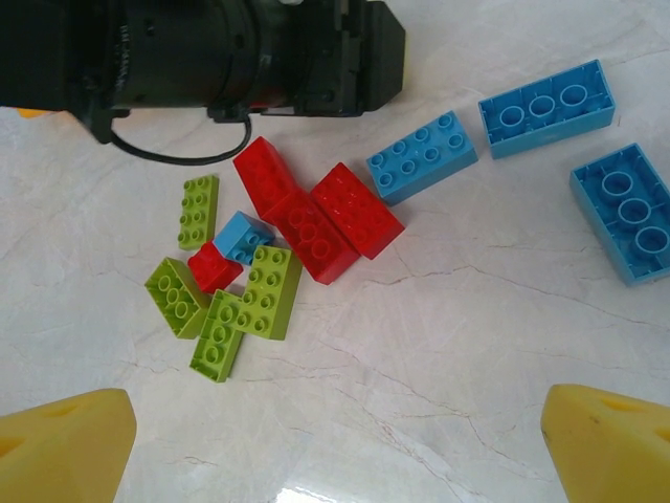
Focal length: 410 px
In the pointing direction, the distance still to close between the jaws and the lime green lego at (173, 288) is 215 millimetres.
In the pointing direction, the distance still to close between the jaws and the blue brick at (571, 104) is 178 millimetres.
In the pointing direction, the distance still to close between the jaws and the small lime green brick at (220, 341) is 183 millimetres.
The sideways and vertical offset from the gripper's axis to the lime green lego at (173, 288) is 129 millimetres left and 99 millimetres down.
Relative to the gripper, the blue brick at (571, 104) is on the right.
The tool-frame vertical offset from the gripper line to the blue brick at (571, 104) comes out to 46 millimetres up.
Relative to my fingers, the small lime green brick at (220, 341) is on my left.
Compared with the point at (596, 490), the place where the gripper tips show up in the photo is higher.
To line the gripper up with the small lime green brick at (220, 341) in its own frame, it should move 86 millimetres left and 126 millimetres down.
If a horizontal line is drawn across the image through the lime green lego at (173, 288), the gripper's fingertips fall below it.
